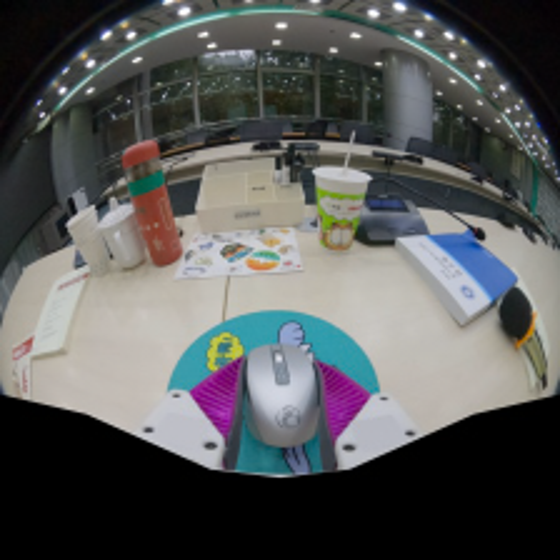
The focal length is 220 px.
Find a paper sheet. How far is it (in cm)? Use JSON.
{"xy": [266, 248], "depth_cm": 38.7}
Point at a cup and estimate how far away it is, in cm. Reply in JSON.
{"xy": [341, 191], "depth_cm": 28.8}
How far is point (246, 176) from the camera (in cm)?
45.1
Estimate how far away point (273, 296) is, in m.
0.30
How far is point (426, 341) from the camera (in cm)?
22.6
